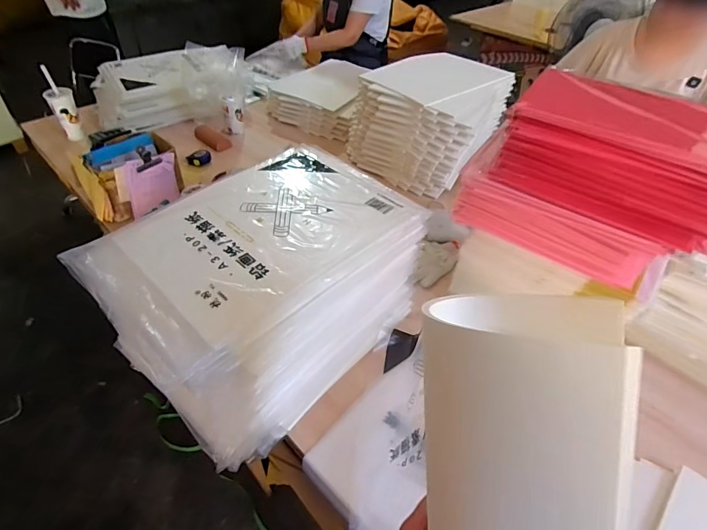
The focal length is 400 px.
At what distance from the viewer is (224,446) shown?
0.570 meters

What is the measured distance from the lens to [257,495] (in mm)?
1273

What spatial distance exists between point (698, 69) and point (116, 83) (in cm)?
178.8

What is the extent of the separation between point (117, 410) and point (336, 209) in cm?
126.0

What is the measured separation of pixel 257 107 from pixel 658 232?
137.3 centimetres

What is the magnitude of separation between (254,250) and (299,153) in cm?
29.3

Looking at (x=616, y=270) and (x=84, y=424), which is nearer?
(x=616, y=270)

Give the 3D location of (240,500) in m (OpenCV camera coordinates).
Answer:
(-0.361, 0.745, 1.258)

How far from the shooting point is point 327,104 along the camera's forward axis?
174.7cm

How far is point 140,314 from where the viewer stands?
20.42 inches

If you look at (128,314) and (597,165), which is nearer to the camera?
(128,314)

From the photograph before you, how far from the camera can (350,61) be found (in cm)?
179.6

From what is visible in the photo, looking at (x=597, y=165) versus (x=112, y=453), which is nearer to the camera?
(x=597, y=165)

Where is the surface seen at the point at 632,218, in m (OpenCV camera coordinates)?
(0.403, -0.067, 0.620)

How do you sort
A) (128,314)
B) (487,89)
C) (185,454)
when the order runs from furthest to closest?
1. (185,454)
2. (487,89)
3. (128,314)

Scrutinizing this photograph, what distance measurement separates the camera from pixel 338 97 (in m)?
1.754

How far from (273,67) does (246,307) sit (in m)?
1.581

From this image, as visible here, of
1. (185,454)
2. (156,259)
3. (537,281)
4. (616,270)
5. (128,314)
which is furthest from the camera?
(185,454)

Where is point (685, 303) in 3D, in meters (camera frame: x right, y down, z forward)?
(0.629, 0.072, 0.820)

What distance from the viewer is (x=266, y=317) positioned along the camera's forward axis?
1.777ft

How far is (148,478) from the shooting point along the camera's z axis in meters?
1.291

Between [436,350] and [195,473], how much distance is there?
130.7 centimetres

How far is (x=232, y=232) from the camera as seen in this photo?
2.062 feet
